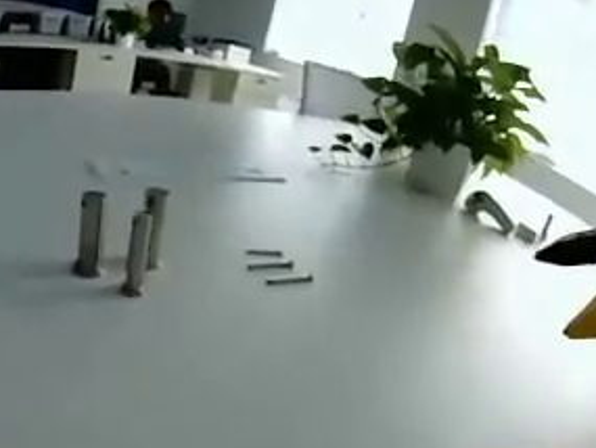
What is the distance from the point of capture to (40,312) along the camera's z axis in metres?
0.257

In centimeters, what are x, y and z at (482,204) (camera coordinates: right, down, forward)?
(40.3, -5.1, 90.3)

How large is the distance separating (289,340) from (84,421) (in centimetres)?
16.5

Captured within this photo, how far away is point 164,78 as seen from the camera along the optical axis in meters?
4.013

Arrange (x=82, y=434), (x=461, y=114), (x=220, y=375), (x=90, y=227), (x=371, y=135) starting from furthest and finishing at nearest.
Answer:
(x=371, y=135)
(x=461, y=114)
(x=90, y=227)
(x=220, y=375)
(x=82, y=434)

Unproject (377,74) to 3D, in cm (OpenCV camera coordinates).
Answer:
(64.8, -116.3, 327.8)

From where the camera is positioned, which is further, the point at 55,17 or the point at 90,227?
the point at 55,17

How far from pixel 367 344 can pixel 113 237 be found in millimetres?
244

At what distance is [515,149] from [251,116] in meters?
0.673

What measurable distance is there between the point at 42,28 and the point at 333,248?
5.090m

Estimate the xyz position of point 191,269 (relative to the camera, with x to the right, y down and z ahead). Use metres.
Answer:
(-0.092, 0.039, 0.371)

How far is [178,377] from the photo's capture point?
25.1 cm

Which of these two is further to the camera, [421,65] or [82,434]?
[421,65]

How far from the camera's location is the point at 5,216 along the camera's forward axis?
35.3cm

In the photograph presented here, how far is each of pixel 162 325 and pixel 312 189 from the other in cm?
43.9

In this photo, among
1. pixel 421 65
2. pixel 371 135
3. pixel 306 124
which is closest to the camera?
pixel 421 65

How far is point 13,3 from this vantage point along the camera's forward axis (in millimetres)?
3749

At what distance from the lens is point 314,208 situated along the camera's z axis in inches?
24.05

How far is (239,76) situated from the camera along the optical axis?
319.2 cm

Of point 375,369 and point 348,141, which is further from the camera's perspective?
point 348,141

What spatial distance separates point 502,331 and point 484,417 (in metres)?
0.169

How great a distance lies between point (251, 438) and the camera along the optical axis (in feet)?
0.743

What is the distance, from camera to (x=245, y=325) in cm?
32.3
